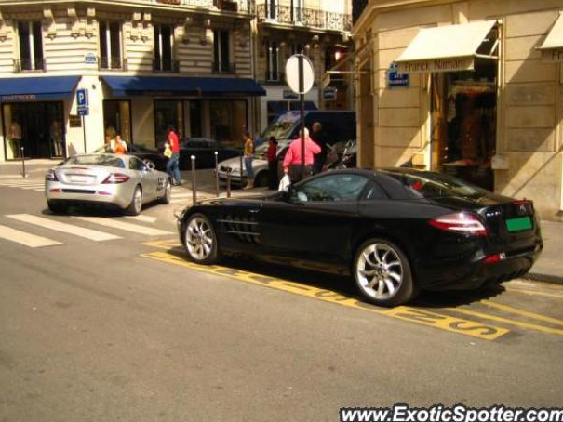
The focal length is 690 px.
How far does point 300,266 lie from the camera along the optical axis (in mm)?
8030

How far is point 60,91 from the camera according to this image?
30.8m

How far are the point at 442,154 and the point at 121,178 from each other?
6619mm

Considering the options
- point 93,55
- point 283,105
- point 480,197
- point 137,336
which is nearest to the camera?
point 137,336

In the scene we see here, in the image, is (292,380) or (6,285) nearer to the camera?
(292,380)

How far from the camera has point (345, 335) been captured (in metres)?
6.16

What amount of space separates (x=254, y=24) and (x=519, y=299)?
32.8m

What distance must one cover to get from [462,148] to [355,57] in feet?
22.6

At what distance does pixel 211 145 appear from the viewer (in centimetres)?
2884

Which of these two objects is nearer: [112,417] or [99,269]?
[112,417]

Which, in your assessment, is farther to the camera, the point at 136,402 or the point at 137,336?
the point at 137,336

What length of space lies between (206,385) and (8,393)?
4.43 ft

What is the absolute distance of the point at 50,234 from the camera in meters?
12.0

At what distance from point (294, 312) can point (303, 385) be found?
6.63 feet

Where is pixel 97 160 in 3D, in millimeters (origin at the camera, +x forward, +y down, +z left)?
(14645, -1074, 3901)

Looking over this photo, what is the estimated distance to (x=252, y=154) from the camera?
2105 cm

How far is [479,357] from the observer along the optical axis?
557 cm

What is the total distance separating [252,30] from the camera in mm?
38094

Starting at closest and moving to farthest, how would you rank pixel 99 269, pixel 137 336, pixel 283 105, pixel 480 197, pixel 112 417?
pixel 112 417
pixel 137 336
pixel 480 197
pixel 99 269
pixel 283 105

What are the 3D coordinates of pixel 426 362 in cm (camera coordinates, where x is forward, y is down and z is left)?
(545, 119, -114)

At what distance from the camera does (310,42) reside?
41.4 m

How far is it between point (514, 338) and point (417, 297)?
1.60 metres

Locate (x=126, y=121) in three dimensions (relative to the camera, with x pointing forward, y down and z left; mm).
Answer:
(33691, -4372, 7566)
